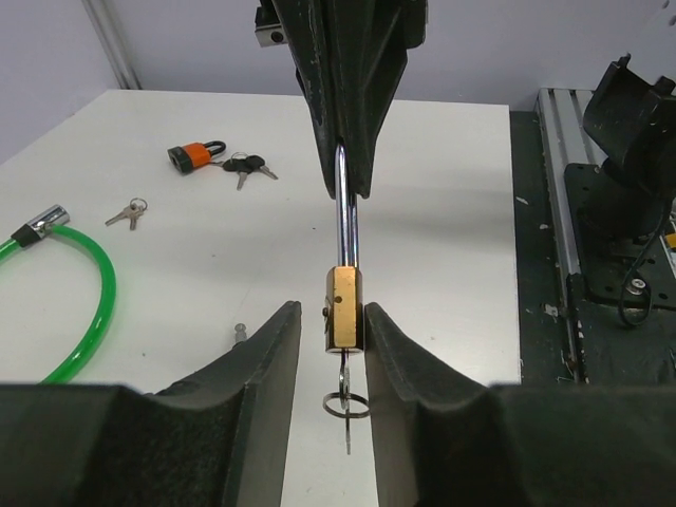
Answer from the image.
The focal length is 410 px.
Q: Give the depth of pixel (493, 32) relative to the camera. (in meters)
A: About 0.584 m
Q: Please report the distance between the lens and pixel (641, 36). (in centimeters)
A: About 30.8 cm
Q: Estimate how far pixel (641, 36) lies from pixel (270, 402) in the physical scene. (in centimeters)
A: About 38.6 cm
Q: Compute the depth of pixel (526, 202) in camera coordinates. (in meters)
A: About 0.463 m
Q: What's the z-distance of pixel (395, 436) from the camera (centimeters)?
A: About 6.8 cm
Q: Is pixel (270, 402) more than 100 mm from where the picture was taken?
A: No
